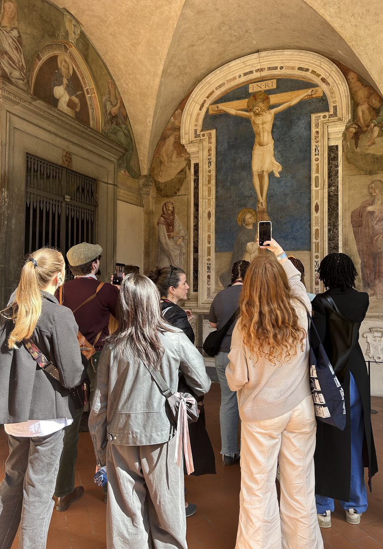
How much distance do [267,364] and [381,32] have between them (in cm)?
667

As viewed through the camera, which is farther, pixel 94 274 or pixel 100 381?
pixel 94 274

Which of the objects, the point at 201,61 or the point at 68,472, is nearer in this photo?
the point at 68,472

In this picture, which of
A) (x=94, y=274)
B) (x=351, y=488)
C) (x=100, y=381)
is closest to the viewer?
(x=100, y=381)

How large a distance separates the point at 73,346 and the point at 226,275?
21.4ft

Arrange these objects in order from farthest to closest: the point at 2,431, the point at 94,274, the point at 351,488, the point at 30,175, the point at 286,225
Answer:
the point at 286,225
the point at 30,175
the point at 2,431
the point at 94,274
the point at 351,488

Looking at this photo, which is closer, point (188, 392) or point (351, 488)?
point (188, 392)

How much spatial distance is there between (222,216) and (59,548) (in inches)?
271

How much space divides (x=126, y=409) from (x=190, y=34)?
7777 mm

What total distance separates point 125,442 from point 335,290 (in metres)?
1.66

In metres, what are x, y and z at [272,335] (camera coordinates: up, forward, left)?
(-0.31, 2.09, -0.40)

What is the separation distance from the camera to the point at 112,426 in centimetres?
206

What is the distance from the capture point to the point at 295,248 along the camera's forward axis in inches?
317

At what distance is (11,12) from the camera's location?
612 cm

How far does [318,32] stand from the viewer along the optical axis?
736 centimetres

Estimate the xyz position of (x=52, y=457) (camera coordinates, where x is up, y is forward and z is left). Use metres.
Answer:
(-0.97, 2.23, 0.74)

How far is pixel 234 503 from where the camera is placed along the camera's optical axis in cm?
315

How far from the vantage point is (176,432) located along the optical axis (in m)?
2.06

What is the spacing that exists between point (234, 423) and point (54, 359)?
2.21 metres

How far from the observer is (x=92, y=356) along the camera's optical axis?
12.3 ft

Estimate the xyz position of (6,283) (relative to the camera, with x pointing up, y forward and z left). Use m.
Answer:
(-0.13, 5.93, 2.61)

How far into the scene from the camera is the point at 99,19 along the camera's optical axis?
7.51m

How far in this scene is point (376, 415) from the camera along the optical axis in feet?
18.8
